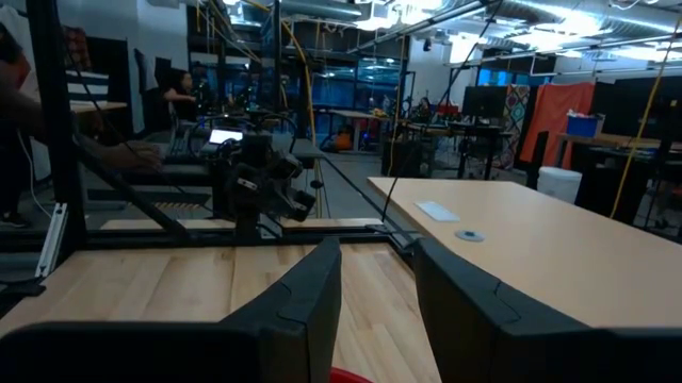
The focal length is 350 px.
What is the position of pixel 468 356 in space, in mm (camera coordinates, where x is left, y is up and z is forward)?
(-26, -34, 70)

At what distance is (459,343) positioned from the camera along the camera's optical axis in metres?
0.074

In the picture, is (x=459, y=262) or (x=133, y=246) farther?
(x=133, y=246)

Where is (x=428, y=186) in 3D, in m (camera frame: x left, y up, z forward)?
(-0.351, 0.026, 1.423)

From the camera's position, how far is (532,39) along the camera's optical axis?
5.525m

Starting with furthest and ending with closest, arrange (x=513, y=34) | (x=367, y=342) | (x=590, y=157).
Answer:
(x=513, y=34) > (x=590, y=157) > (x=367, y=342)

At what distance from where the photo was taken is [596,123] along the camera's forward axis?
10.390ft

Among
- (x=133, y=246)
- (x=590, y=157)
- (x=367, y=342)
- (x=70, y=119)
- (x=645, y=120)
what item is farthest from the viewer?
(x=590, y=157)

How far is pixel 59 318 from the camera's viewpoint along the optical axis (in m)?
0.528

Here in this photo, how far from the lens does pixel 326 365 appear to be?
3.12 inches

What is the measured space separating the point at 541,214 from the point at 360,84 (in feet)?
16.911

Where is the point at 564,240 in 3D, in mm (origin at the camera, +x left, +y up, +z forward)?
(-620, -135, 961)

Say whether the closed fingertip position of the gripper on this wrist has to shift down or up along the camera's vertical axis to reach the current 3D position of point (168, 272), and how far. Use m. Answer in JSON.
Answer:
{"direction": "down", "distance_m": 0.140}

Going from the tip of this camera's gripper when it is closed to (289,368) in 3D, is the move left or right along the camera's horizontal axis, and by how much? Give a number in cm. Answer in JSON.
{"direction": "left", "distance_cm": 1.8}

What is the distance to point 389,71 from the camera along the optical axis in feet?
19.319

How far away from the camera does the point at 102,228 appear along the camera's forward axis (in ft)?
2.668

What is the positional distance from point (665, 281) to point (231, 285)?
95.4 centimetres

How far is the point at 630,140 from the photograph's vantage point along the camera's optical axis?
2662mm

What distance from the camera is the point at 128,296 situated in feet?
1.948

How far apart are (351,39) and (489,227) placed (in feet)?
18.018

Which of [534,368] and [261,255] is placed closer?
[534,368]

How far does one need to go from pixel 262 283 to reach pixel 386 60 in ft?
19.033

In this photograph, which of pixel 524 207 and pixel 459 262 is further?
pixel 524 207

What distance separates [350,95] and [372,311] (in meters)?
5.692

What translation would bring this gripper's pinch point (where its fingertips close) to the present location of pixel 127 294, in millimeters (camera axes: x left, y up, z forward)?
(391, -159, 491)

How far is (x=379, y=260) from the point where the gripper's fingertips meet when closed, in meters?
0.714

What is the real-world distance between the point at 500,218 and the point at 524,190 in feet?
1.514
